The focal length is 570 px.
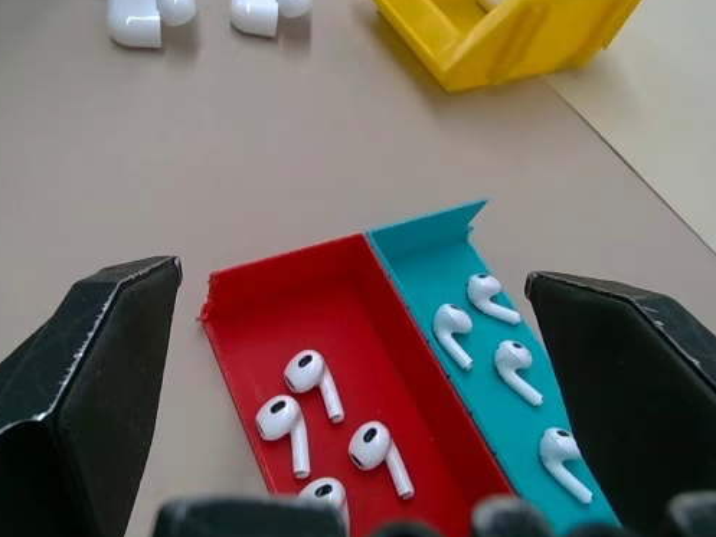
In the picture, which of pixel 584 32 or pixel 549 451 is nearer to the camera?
pixel 549 451

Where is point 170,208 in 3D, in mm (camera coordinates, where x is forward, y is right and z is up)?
(268, -90, 29)

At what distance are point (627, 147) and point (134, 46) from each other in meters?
0.322

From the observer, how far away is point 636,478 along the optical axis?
7.7 centimetres

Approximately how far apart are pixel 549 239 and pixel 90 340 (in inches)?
11.46

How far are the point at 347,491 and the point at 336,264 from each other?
0.093 metres

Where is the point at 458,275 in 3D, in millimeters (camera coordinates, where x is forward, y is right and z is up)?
(285, 49, -3)

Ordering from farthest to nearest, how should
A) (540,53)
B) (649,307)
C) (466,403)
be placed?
1. (540,53)
2. (466,403)
3. (649,307)

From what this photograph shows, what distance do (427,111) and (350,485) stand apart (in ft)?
0.768

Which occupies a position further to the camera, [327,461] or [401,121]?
[401,121]

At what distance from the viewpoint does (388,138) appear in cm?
33.4

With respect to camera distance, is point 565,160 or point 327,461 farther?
point 565,160

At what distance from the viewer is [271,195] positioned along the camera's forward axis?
0.288m

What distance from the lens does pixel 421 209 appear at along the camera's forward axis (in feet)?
1.012

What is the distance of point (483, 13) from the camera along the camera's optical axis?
0.435m

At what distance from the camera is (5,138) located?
0.265m

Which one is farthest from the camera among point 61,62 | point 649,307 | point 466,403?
point 61,62

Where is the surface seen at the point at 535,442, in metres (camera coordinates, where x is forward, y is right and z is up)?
(0.245, 0.073, -0.072)

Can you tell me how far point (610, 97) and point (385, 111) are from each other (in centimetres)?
18.2

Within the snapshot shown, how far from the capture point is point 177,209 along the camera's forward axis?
0.880ft

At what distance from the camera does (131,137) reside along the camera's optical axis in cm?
28.6

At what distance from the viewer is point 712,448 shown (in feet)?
0.212

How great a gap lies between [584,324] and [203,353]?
0.176 meters
